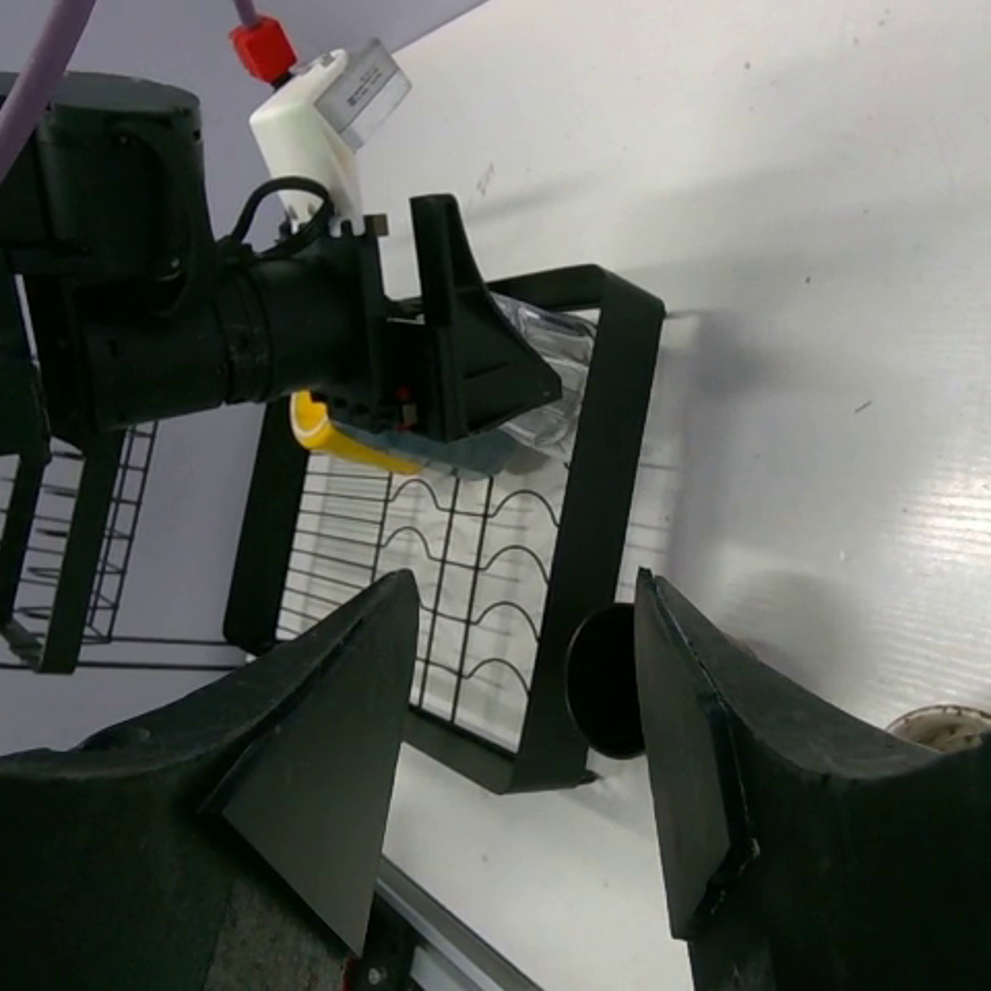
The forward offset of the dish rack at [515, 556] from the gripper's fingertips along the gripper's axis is 0.228 m.
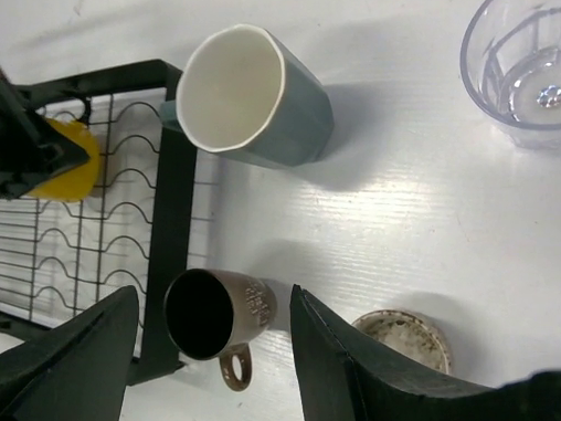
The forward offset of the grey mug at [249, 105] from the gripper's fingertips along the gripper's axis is 0.207 m.
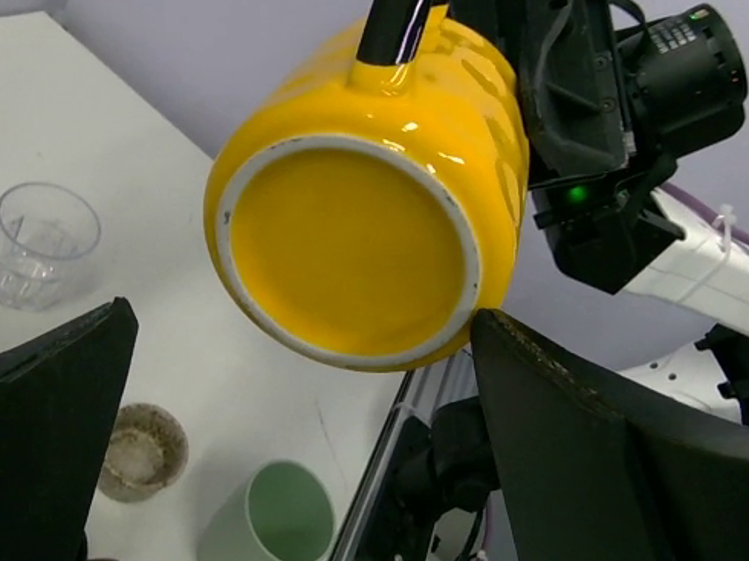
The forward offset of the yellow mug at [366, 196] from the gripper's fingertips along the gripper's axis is 0.017 m.
